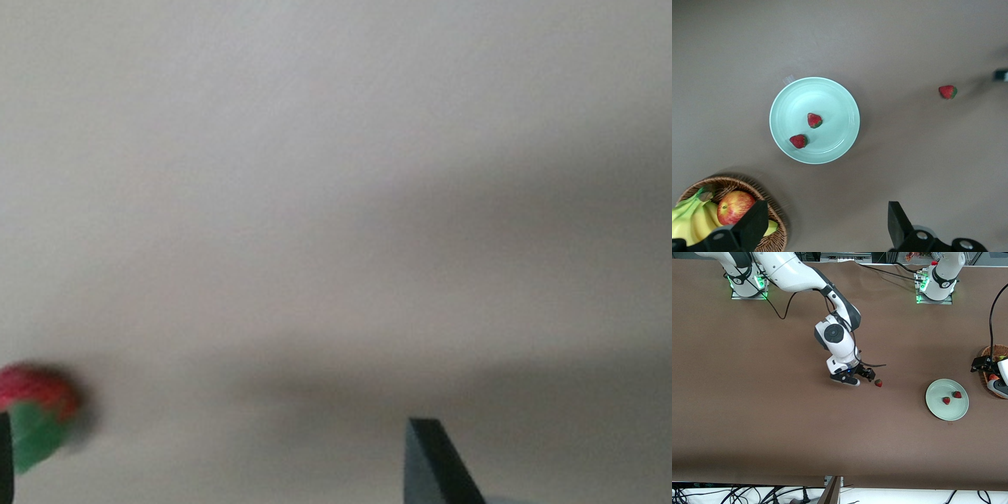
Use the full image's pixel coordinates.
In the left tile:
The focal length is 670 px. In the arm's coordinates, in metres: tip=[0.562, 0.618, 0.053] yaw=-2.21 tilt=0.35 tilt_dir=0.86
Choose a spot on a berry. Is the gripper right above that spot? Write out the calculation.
Berry: pixel (30, 402)
Where the gripper would land: (280, 357)
Gap right in the image ≈ -0.086 m
Gap up in the image ≈ -0.019 m
Image right, in the arm's axes = (cos(yaw), sin(yaw)) = (cos(-2.21), sin(-2.21)) = (-0.597, -0.803)
Image up, in the arm's axes = (-sin(yaw), cos(yaw)) = (0.803, -0.597)
Move = gap right × image right + gap up × image up = -0.086 × (-0.597, -0.803) + (-0.019) × (0.803, -0.597) = (0.036, 0.080) m
New position = tip + move = (0.562, 0.618) + (0.036, 0.080) = (0.598, 0.698) m
Distance to move = √(0.036² + 0.080²) = 0.088 m
Lined up (within 0.02 m)? 0.088 ≥ 0.02, so no
